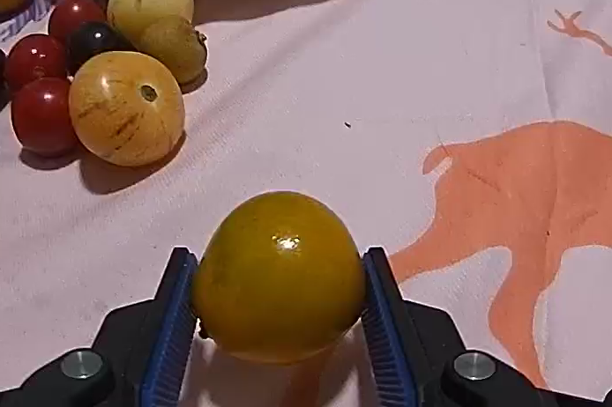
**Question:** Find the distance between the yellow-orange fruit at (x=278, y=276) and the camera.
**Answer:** ~4.0 inches

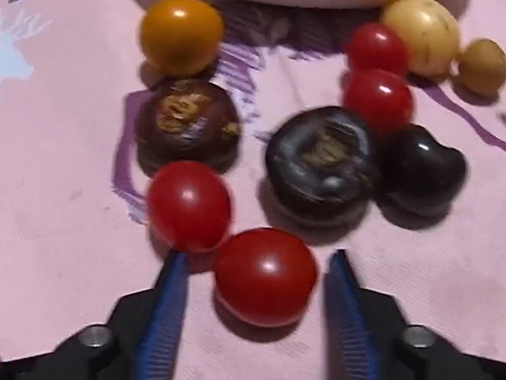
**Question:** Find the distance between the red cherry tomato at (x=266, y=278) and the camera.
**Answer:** ~4.0 inches

